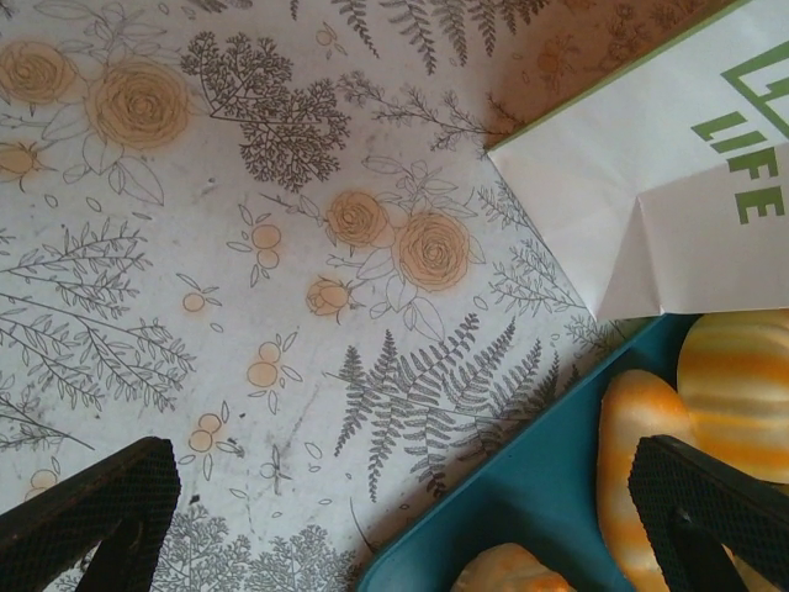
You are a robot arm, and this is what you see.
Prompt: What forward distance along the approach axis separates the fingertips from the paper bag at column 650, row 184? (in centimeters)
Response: ~13.2 centimeters

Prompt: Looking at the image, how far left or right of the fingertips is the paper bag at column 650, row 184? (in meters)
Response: right by 0.105 meters

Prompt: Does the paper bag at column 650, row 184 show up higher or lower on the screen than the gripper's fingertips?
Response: higher

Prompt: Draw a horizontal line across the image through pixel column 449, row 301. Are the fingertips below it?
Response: yes

